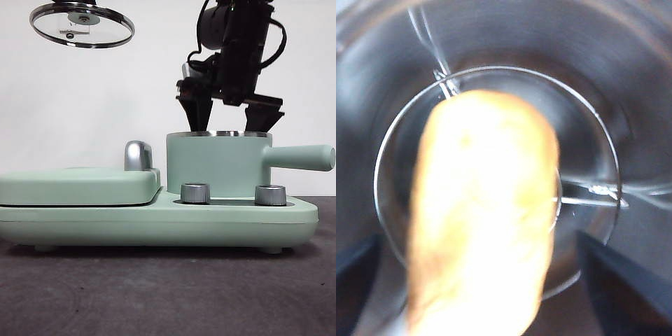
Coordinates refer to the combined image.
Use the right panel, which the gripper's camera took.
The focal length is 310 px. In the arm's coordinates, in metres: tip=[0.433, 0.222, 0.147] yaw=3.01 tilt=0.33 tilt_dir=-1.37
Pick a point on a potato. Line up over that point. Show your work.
Potato: pixel (483, 210)
Spot straight below the gripper: (480, 242)
Error right in the picture ≈ 0.004 m
Error up in the picture ≈ 0.018 m
Picture right, in the arm's axes = (cos(yaw), sin(yaw)) = (cos(3.01), sin(3.01)) = (-0.991, 0.131)
Picture up, in the arm's axes = (-sin(yaw), cos(yaw)) = (-0.131, -0.991)
Move = error right · picture right + error up · picture up = 0.004 · (-0.991, 0.131) + 0.018 · (-0.131, -0.991) = (-0.006, -0.017) m
Target = tip + move = (0.433, 0.222) + (-0.006, -0.017) = (0.427, 0.205) m
Distance to move = √((-0.006)² + (-0.017)²) = 0.018 m
Lined up before the move (within 0.02 m)? 0.018 < 0.02, so yes
